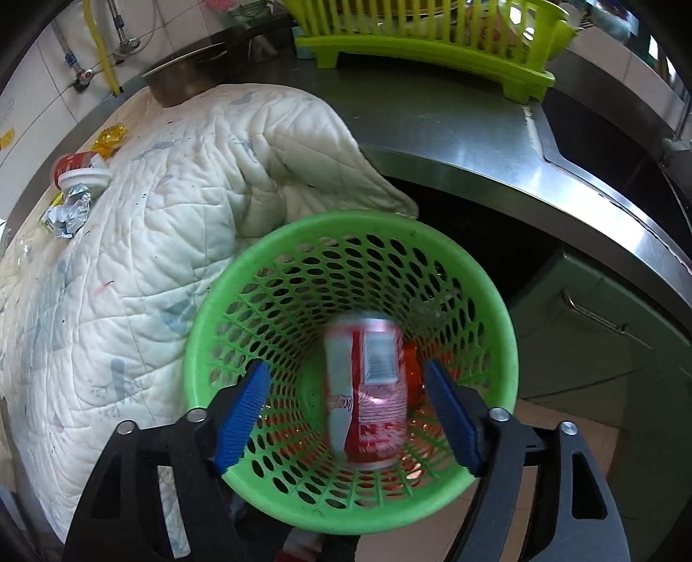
Relative to the camera, the steel counter @ x=454, y=126 sits at a depth of 8 inches.
The camera is separated from the spot at x=305, y=86 by 11 inches.
The spot at x=355, y=512 is at a depth of 6 inches.
Of the spot at x=464, y=481 and the spot at x=329, y=312, nearest the camera position is the spot at x=464, y=481.
Going straight from the spot at x=346, y=136 to the steel counter @ x=454, y=126 covers 4 inches.
The distance from the camera to the spot at x=408, y=232 is 9 inches.
Measured from the camera, the spot at x=436, y=489 is 5 inches away.
The 3D distance between the spot at x=355, y=512 and the spot at x=464, y=481 comes to 3 inches.
